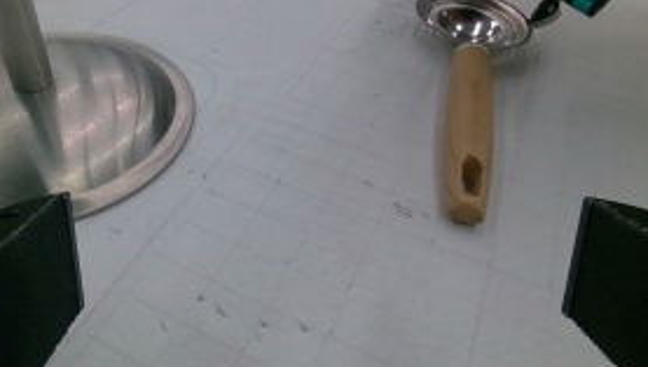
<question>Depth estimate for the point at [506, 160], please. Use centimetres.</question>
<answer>approx. 26.8 centimetres</answer>
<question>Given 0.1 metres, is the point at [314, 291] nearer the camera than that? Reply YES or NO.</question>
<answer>NO</answer>
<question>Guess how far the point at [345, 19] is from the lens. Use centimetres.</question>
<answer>approx. 35.6 centimetres</answer>
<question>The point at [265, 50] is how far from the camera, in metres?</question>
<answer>approx. 0.314 metres</answer>
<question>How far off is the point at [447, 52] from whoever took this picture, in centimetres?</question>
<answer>approx. 34.1 centimetres</answer>
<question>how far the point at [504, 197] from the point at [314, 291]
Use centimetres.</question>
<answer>approx. 10.9 centimetres</answer>
